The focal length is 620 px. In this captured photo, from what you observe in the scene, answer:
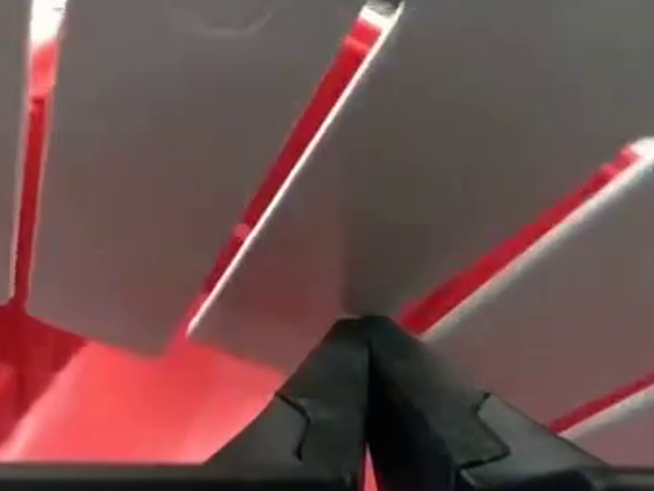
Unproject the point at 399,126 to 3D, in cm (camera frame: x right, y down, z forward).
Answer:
(0.9, -1.6, 8.1)

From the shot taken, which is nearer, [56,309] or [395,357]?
[395,357]

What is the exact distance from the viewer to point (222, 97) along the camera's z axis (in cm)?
8.3

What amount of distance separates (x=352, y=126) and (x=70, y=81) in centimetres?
4.0

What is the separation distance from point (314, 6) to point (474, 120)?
2.4 centimetres

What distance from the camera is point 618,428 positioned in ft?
0.379

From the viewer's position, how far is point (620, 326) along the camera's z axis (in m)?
0.099

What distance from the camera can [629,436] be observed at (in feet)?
0.382

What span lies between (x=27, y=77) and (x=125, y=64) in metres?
0.018

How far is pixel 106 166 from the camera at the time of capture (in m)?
0.095

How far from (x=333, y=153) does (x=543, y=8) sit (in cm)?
3.2

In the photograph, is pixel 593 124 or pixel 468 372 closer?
pixel 593 124

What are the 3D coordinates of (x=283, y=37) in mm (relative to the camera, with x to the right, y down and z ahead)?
(-5, -25, 76)

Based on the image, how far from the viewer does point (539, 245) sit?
92 mm

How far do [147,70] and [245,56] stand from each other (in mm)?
14

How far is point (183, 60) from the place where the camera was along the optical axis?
0.080 meters

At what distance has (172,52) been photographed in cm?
8.0

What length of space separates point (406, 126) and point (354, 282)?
1.22 inches

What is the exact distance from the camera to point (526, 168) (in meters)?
0.082

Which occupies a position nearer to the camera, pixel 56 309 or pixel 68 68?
pixel 68 68

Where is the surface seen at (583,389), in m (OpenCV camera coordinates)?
(0.045, 0.025, 0.111)
